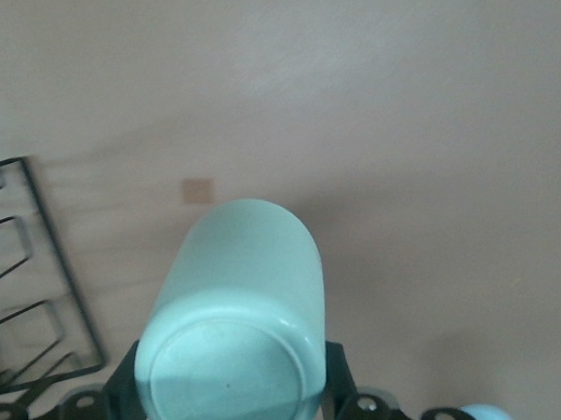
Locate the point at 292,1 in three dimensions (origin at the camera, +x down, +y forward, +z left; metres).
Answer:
(-0.174, 0.348, -0.010)

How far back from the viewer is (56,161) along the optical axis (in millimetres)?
388

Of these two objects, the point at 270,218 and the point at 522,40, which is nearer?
the point at 270,218

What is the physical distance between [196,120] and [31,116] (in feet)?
0.513

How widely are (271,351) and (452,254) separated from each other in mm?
313

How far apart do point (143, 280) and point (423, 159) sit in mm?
285

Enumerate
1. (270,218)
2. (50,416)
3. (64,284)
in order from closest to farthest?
(50,416)
(270,218)
(64,284)

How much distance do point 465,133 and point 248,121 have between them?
0.616ft

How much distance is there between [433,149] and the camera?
0.366 metres

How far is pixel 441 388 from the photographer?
0.410 metres

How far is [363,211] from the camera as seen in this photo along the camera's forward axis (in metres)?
0.380

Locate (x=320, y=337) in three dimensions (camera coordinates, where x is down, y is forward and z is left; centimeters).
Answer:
(3.7, 12.0, -1.1)

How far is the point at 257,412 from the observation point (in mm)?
117

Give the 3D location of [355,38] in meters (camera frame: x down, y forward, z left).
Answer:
(-0.144, 0.351, -0.062)

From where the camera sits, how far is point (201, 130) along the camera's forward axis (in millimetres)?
374

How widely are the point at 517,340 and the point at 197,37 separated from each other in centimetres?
40.2

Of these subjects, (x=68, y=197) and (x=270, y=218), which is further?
(x=68, y=197)

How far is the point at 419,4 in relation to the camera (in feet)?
1.126

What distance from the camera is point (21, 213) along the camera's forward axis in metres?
0.400

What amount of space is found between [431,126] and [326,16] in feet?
0.423

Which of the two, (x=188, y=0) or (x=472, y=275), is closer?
(x=188, y=0)

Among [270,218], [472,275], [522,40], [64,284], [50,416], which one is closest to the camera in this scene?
[50,416]

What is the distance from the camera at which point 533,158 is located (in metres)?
0.362
